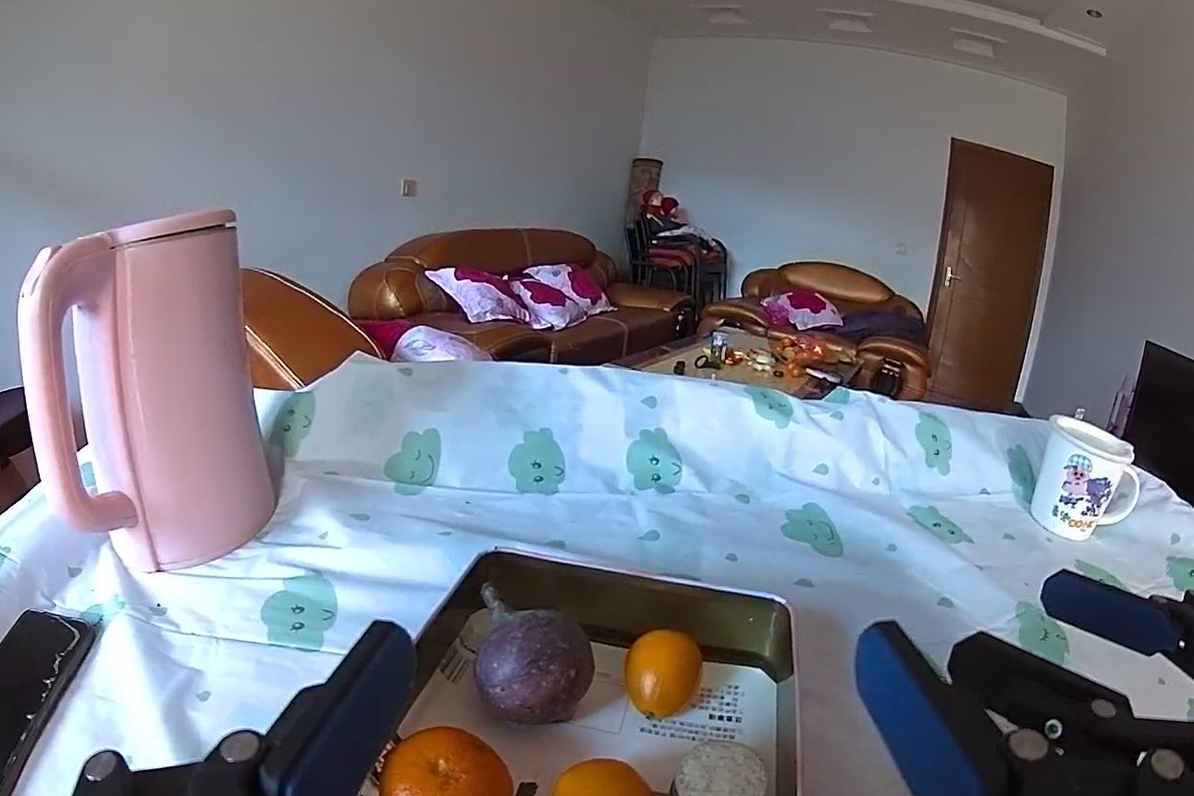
- To stack the purple passion fruit at x=533, y=666 on top of the cartoon mug, which way across the picture must the purple passion fruit at x=533, y=666 be moved, left or right?
- right
- If each half of the frame held a separate inventory, which half's inventory, right or left, would be missing the cartoon mug?
- left
- Which of the purple passion fruit at x=533, y=666 or the cartoon mug has the larger y coordinate if y increases downward in the image?
- the purple passion fruit
- If you slide a sheet of paper up over the printed photo from its bottom edge, which of the cartoon mug or the purple passion fruit at x=533, y=666 gets hidden first?
- the purple passion fruit
- Which fits the blank to make this false, closer to or farther from: 'the cartoon mug is ___ the camera than the purple passion fruit at x=533, y=666'?
- closer to
